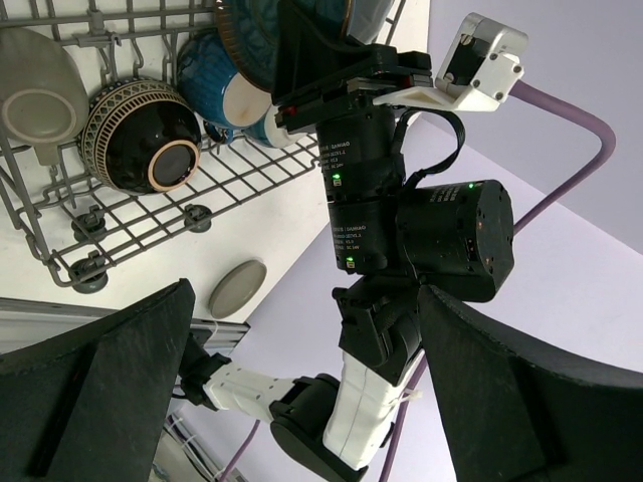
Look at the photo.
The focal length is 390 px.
Query: Still short of the beige cup after the jaws advance 30 centimeters straight ahead? (yes/no)
Result: no
Query: Work out how far left or right the dish rack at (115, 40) is from the claw. (in cm) Tell me briefly.
Result: Best guess: 16.2 centimeters left.
Query: Is the gripper more to the left than the teal plate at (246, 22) is? (yes/no)
Result: no
